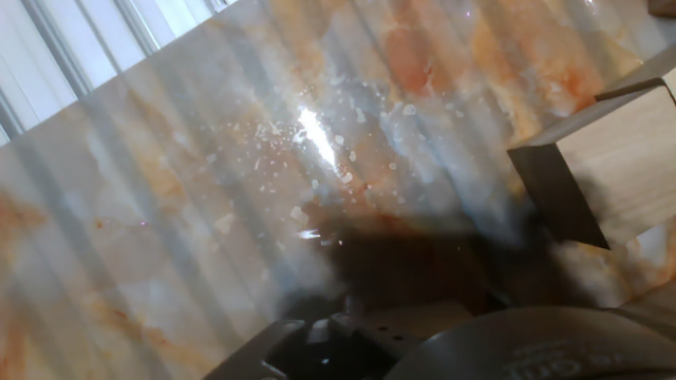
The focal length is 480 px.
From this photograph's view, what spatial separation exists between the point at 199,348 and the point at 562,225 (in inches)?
8.56

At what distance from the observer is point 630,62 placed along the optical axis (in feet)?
0.937

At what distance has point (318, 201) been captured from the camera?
27.8 cm

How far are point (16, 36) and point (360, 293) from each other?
245 mm

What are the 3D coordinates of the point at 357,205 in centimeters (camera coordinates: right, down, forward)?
(0.8, 0.8, 28.0)

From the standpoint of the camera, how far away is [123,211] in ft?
0.897

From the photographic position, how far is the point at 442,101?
0.922 feet

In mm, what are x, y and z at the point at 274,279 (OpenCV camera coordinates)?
(-41, 51, 278)

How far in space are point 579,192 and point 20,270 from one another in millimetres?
302

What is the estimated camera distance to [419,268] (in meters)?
0.283

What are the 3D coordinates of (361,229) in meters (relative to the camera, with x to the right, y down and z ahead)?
(0.010, 0.022, 0.280)

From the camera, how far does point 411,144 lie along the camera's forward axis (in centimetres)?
28.1

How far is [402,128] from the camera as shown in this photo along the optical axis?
0.919 ft

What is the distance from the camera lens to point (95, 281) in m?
0.274

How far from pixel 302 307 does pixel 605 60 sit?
0.231m

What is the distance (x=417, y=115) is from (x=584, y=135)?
91mm

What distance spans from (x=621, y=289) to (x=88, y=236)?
315 millimetres

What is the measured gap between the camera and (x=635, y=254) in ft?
0.947
